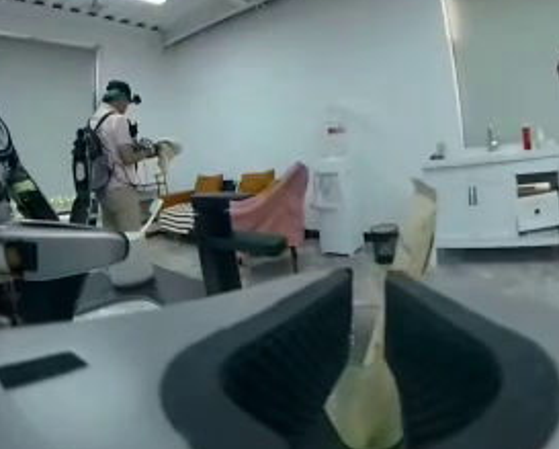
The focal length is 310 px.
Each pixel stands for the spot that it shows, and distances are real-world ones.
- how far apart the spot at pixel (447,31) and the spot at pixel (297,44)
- 1.60 metres
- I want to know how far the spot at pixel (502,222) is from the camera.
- 1.76 metres
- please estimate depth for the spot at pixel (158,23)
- 3.90 metres
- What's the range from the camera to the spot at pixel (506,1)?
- 1.60 metres
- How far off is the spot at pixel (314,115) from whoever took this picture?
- 3.03 metres
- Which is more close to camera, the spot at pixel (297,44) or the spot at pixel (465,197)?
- The spot at pixel (465,197)
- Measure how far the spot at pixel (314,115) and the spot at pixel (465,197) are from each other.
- 1.77 metres
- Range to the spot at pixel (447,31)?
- 1.98 metres
